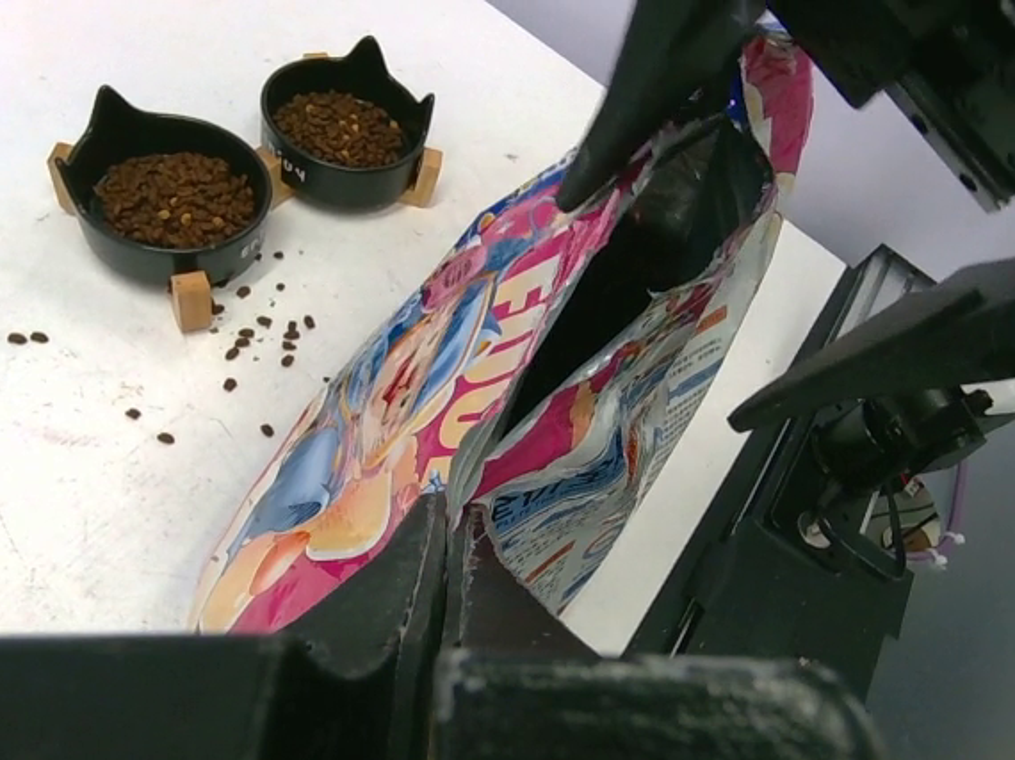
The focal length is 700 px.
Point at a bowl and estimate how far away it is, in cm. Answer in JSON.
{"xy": [360, 75], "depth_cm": 57.0}
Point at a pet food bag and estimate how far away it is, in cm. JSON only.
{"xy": [558, 458], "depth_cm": 17.2}
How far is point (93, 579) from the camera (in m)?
0.383
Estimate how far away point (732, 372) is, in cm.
59.7
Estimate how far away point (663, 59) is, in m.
0.160
